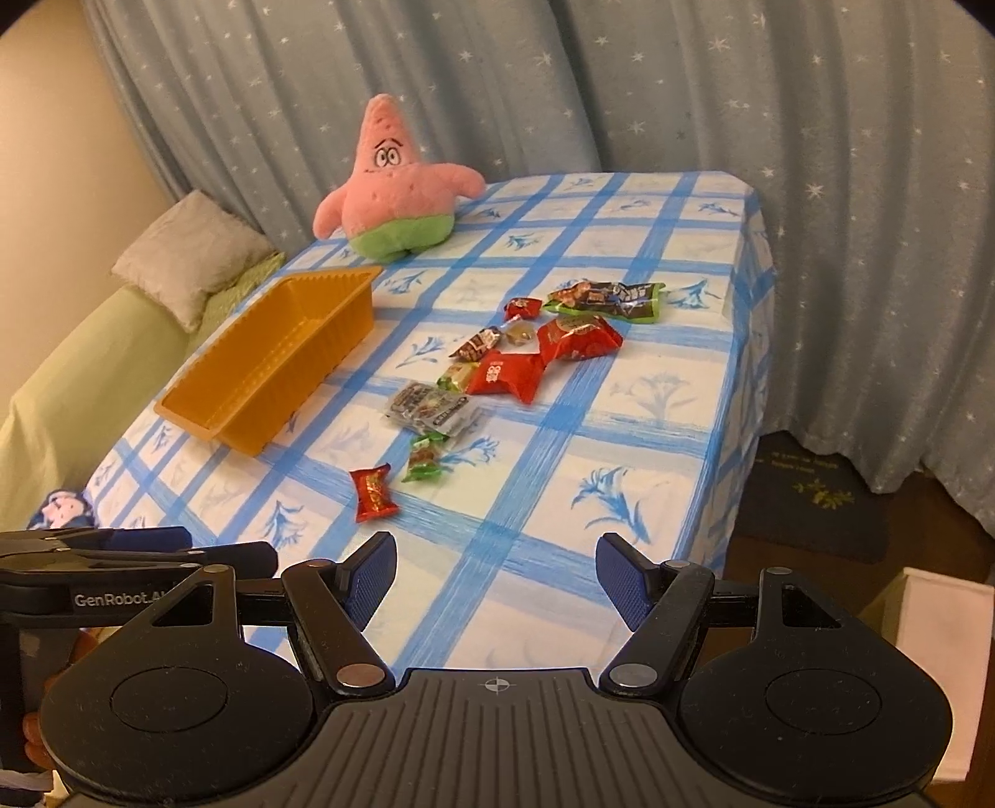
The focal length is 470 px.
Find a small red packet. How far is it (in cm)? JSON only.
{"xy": [516, 374], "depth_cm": 35.6}
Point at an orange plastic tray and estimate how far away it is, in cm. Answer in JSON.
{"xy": [274, 371], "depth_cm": 39.5}
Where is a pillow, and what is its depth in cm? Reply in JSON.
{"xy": [194, 248], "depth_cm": 115.5}
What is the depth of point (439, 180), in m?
0.57
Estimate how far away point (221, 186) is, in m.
1.19
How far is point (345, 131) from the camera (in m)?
0.87
